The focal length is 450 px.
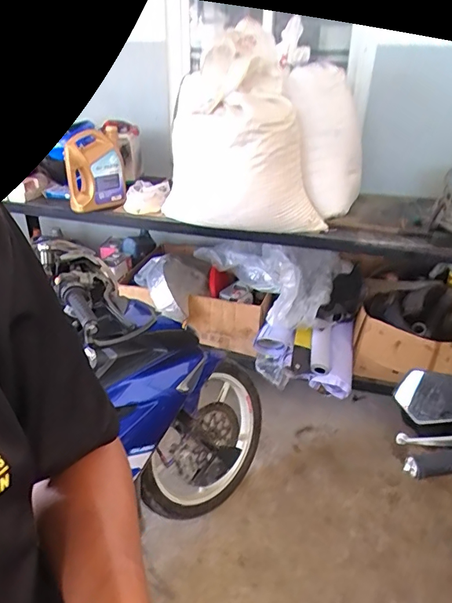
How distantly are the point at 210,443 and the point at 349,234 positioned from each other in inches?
33.52

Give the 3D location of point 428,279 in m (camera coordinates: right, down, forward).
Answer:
(0.858, -0.092, 1.914)

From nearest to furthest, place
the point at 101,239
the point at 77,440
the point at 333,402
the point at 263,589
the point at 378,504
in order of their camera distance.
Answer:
the point at 77,440
the point at 263,589
the point at 378,504
the point at 333,402
the point at 101,239

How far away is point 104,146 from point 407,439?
153.2cm

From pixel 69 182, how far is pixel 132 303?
2.316 ft

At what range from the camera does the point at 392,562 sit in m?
1.498

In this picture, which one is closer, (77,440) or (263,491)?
(77,440)

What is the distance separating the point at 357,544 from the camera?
1.544 meters

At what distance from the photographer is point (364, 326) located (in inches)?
69.28

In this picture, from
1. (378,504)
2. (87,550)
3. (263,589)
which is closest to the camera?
(87,550)

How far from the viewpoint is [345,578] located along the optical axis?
1.450 m

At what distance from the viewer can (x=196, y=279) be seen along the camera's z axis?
1.977 metres

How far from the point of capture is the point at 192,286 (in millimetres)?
1907

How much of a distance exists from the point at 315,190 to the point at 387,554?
51.71 inches

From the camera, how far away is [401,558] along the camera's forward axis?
1.526 metres

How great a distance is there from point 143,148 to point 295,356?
54.55 inches

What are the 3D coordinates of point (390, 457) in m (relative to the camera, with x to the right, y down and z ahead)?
(0.682, 0.646, 1.877)

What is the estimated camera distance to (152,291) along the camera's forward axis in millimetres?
1897

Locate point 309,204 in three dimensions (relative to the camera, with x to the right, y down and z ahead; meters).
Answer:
(0.287, -0.333, 1.561)

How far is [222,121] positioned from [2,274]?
1332mm

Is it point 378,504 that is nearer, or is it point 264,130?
point 264,130

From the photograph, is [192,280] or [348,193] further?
[192,280]

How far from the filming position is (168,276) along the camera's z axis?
188.0 cm
